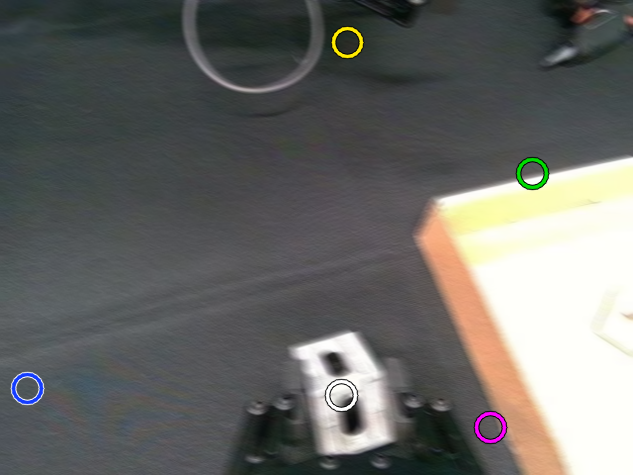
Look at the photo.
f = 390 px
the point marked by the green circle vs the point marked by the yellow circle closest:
the point marked by the green circle
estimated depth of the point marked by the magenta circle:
19.2 centimeters
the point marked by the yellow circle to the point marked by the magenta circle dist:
30.3 centimeters
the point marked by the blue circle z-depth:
19.0 centimeters
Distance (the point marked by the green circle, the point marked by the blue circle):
33.0 centimeters
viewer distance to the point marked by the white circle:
16.3 centimeters
